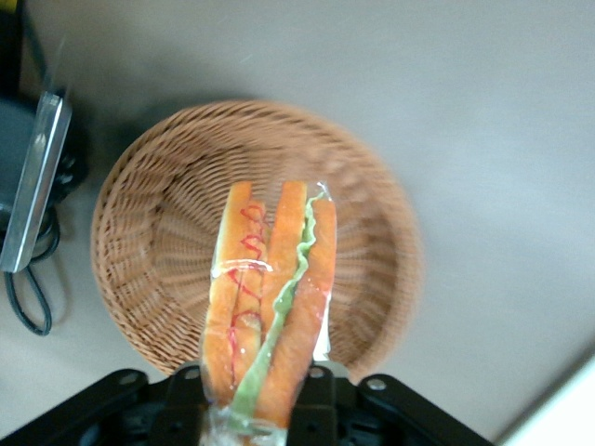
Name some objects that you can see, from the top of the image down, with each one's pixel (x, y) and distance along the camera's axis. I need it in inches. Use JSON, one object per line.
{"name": "black cable", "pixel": [30, 33], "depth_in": 12.6}
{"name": "black device", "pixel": [42, 152], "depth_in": 10.7}
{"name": "brown wicker basket", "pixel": [157, 214], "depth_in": 14.0}

